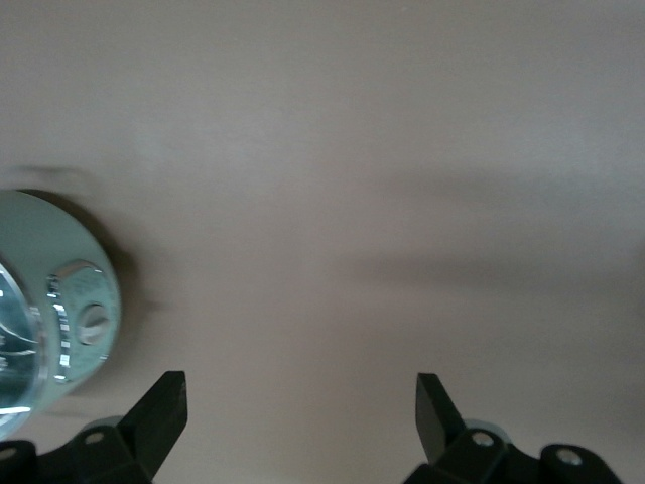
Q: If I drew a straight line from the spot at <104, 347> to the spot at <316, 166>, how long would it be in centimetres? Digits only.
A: 30.1
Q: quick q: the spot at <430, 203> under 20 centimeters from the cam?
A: Nope
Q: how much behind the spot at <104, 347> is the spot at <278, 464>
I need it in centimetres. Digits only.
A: 9.2
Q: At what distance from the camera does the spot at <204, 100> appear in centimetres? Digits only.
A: 42.1
